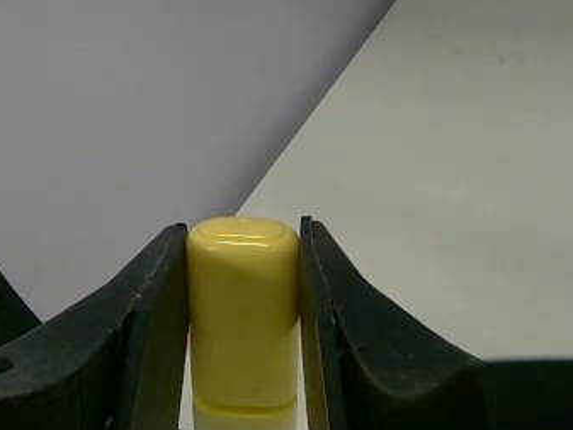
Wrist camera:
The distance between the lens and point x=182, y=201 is 0.675 m.
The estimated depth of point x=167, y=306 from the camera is 0.110 m.
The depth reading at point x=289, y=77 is 0.711 m.
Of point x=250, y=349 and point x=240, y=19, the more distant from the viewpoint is point x=240, y=19.
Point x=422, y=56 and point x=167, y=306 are 0.624 m apart.
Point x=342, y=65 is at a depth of 0.752 m.
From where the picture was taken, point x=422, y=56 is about 0.686 m away.
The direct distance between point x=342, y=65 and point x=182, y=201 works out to 0.241 m.
